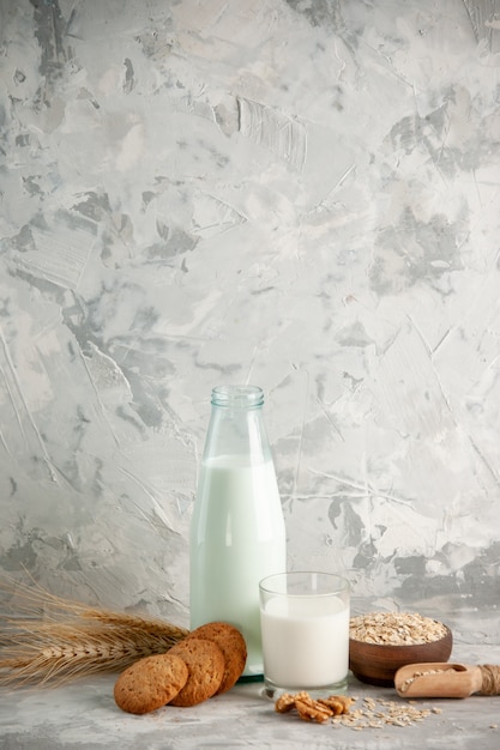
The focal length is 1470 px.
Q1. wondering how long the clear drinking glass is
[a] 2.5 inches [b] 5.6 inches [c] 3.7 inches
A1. c

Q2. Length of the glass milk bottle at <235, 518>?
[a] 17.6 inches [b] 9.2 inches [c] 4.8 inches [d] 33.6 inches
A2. b

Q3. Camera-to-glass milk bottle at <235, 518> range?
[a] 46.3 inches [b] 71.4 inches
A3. a

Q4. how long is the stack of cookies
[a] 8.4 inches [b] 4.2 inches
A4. b

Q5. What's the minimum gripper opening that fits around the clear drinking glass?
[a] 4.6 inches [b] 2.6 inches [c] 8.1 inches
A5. b

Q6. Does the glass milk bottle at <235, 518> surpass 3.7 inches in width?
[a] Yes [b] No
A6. b

